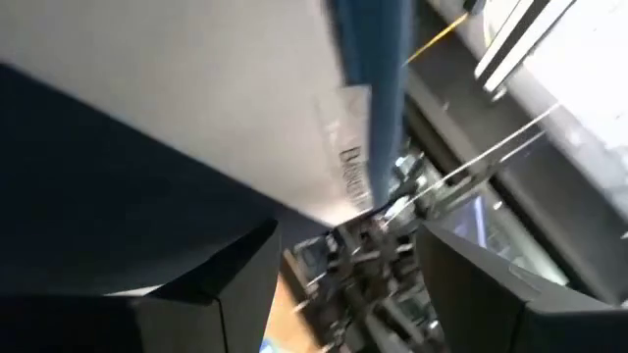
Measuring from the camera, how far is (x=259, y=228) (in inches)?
3.83

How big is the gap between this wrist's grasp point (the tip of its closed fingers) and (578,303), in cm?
6.5

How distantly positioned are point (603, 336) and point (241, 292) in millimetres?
61

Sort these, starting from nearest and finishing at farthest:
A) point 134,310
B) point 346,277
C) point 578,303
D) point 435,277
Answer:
point 134,310 < point 578,303 < point 435,277 < point 346,277

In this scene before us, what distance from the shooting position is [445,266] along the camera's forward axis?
0.282 ft

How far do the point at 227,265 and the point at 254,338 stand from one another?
0.073 feet

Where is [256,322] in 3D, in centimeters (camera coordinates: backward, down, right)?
(-7.9, 3.6, -1.5)

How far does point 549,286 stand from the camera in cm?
6.4

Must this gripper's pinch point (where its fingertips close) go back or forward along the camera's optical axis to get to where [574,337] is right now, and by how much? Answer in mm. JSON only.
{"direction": "back", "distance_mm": 61}

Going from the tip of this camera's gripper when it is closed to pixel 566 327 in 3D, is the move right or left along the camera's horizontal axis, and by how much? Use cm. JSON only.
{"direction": "right", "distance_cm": 2.9}

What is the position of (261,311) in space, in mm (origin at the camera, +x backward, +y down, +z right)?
(-83, 35, -15)

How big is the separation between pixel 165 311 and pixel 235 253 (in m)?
0.037

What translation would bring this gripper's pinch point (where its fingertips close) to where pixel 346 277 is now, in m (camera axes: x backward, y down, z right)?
(-0.510, 0.170, 0.048)

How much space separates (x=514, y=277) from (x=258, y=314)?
60 millimetres

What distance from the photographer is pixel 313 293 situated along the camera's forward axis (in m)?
0.967

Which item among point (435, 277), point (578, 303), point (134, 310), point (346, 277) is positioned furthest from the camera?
point (346, 277)

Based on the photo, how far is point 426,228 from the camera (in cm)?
9.8

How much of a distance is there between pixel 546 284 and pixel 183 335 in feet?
0.227

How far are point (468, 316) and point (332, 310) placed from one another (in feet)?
2.320

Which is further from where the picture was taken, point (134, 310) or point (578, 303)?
point (578, 303)

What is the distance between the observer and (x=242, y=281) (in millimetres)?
69

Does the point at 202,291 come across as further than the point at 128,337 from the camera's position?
Yes

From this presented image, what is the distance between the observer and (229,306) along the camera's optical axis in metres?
0.061

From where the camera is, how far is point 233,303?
0.209 ft

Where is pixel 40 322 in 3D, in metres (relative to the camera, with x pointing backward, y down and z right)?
(-0.036, 0.016, -0.032)

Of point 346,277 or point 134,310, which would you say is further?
point 346,277

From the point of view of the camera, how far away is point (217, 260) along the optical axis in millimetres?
74
